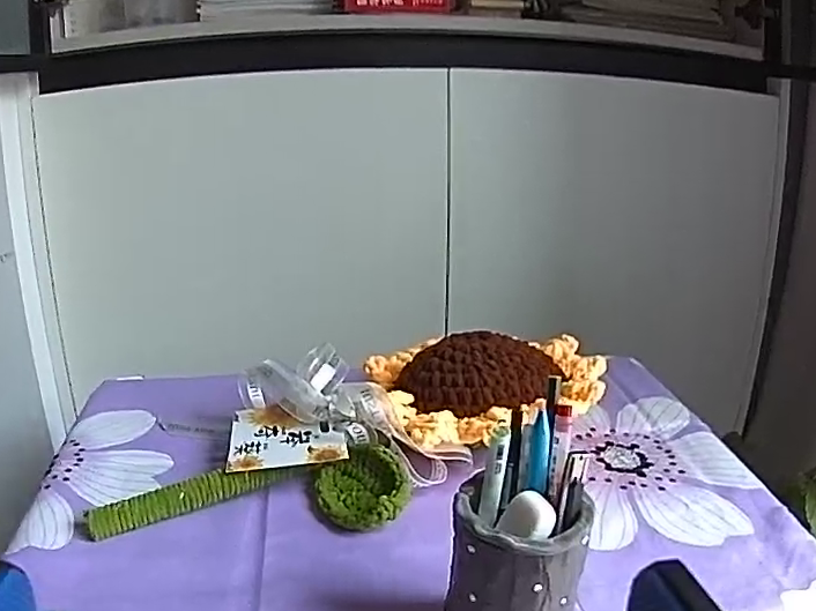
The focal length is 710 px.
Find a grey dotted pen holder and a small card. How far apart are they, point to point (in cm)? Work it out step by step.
Grey dotted pen holder: pixel (512, 591), depth ≈ 32.9 cm
Small card: pixel (268, 440), depth ≈ 55.0 cm
Difference in the image plane ≈ 15.0 cm
Depth difference = 55.0 - 32.9 = 22.1 cm
Straight-line distance = √(difference in the image plane² + depth difference²) = √(15.0² + 22.1²) = 26.7 cm
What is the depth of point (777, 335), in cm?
102.9
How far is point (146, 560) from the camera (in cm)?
45.8
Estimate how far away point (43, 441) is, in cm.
89.9
